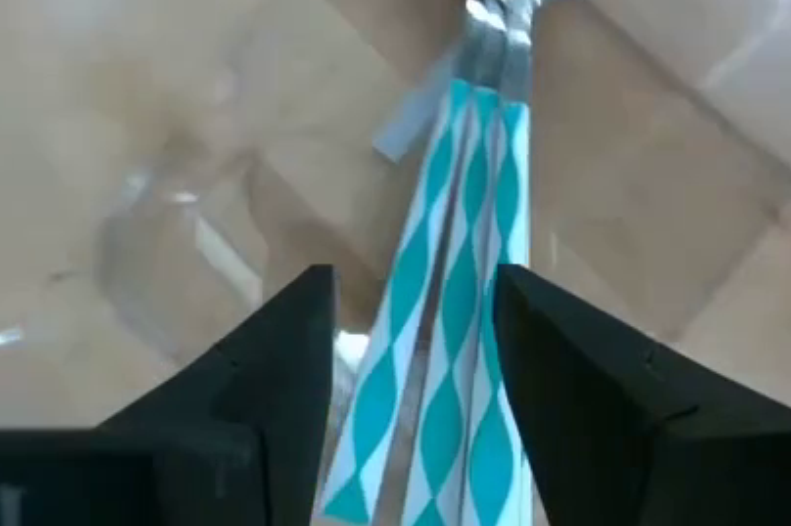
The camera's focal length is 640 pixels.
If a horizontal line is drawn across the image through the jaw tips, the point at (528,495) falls below it.
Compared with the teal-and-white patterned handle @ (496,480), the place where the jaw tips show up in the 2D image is higher.
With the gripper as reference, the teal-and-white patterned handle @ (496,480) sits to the right.
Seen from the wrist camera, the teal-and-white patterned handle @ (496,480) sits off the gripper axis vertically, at 7 cm down.
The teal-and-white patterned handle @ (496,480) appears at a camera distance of 16 cm.
